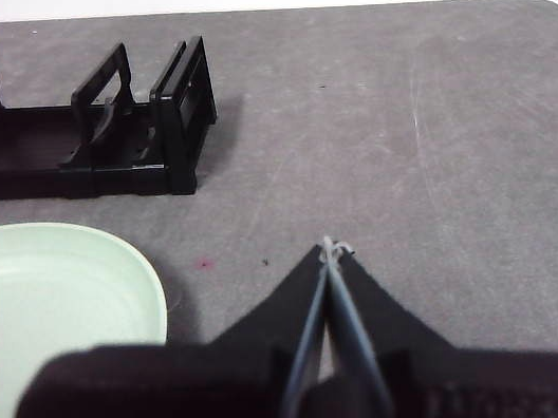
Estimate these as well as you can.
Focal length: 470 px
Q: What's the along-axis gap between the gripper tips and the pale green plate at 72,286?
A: Approximately 5 inches
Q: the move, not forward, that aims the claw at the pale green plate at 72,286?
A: Left: 6 inches / down: 4 inches
